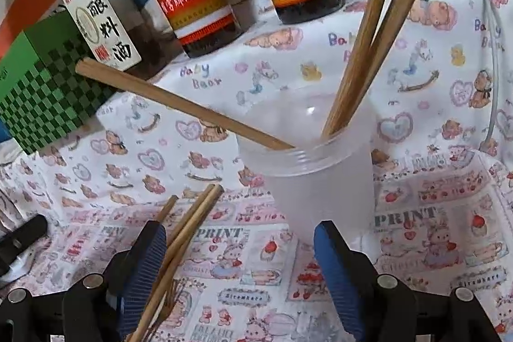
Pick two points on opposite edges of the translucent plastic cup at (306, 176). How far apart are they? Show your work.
True size ≈ 12.2 cm
Edge pixels: (306, 88), (306, 239)
Apparent size = 239 − 88 = 151 px
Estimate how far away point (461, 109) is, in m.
0.195
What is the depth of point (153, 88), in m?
0.162
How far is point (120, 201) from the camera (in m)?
0.388
